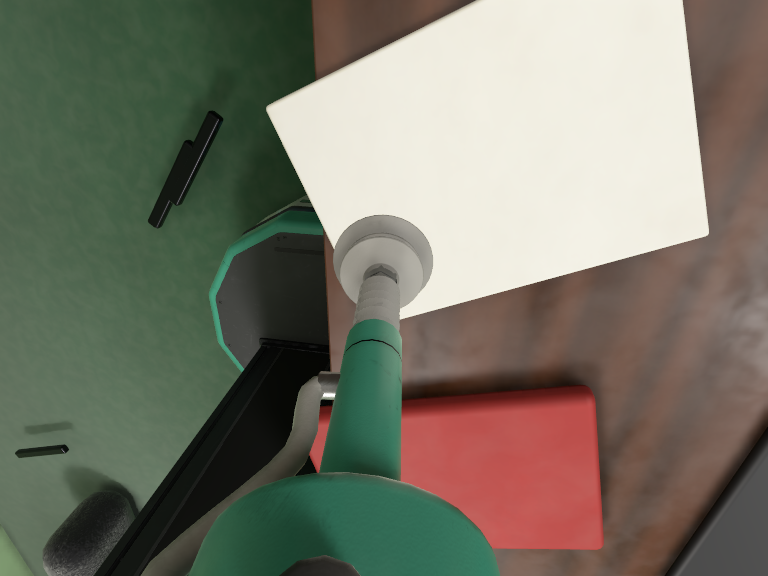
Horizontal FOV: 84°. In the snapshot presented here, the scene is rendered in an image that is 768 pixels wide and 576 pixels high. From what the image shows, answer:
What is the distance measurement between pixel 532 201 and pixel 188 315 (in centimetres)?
134.1

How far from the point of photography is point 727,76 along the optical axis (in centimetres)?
23.4

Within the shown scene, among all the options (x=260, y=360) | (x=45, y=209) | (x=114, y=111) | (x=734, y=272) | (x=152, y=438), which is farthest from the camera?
(x=152, y=438)

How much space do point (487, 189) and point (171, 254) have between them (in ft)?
4.06

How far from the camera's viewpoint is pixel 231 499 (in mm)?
84

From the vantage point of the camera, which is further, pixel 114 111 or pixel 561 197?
pixel 114 111

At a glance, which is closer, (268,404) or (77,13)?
(268,404)

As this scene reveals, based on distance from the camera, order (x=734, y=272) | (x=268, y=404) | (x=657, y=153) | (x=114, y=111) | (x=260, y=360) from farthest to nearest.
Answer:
(x=114, y=111) → (x=260, y=360) → (x=268, y=404) → (x=734, y=272) → (x=657, y=153)

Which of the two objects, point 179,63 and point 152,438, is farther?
point 152,438

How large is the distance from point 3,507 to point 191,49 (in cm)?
257.4

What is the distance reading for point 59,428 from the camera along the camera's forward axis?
70.74 inches

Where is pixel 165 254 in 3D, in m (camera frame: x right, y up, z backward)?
(-0.666, 0.102, -1.292)

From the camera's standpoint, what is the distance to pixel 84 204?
49.54 inches

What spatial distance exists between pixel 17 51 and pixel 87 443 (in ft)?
4.92

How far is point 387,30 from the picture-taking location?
252 mm

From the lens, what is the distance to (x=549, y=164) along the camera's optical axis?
10.44 inches

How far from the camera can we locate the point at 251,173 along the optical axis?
1.12 meters

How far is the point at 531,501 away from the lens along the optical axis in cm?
38.3

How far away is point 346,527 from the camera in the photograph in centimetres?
5.6

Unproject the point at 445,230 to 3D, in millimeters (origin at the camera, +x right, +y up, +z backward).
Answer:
(43, 40, -297)

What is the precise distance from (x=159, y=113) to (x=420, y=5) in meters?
1.08

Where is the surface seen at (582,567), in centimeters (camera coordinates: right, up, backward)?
(21.0, -29.5, -44.8)

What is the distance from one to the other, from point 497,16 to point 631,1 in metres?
0.07
